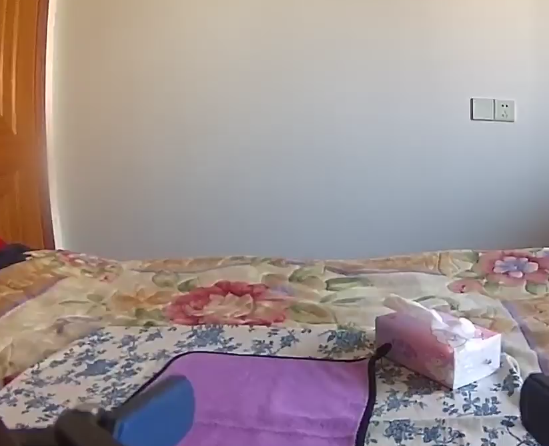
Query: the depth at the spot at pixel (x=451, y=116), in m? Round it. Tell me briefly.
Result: Close to 1.8 m.
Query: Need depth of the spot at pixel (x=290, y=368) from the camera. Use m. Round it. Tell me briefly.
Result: Roughly 0.7 m from the viewpoint.
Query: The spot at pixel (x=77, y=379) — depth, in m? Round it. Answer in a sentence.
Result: The depth is 0.6 m.
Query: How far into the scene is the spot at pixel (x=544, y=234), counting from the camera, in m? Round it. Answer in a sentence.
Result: The spot at pixel (x=544, y=234) sits about 1.8 m away.
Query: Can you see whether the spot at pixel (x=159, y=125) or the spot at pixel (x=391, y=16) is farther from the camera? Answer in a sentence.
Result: The spot at pixel (x=159, y=125), it's more distant.
